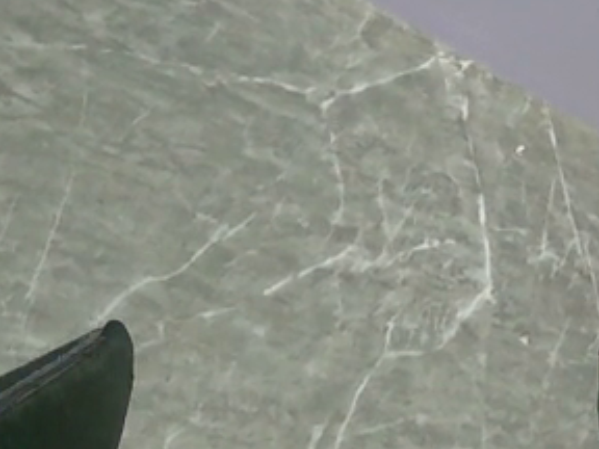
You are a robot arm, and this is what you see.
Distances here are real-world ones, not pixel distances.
**Question:** Give an estimate of the distance between point x=593, y=346 and point x=456, y=425.
**Answer:** 162 mm

**Question:** Taking point x=346, y=296 as the reference, how far behind it is point x=593, y=346 in depth?
**Answer:** 77 mm

**Question:** Tell which is farther away: point x=456, y=425 or point x=321, y=32.
**Answer:** Point x=321, y=32

**Question:** camera distance: point x=246, y=154 less than point x=69, y=383?
**Answer:** No

